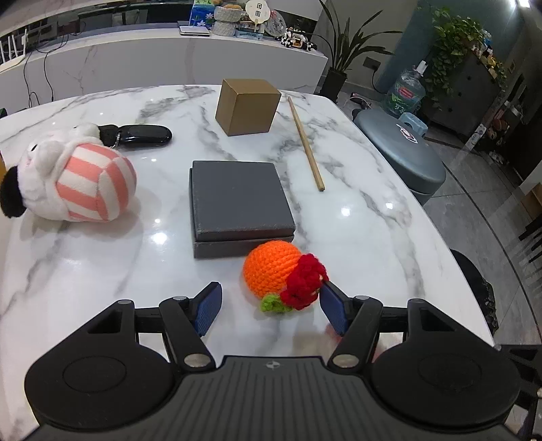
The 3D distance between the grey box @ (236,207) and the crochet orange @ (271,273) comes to 5 centimeters.
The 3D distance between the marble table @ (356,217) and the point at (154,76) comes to 118 centimeters.
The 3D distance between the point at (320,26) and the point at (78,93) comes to 143 centimeters.
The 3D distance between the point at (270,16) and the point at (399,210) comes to 137 centimeters.
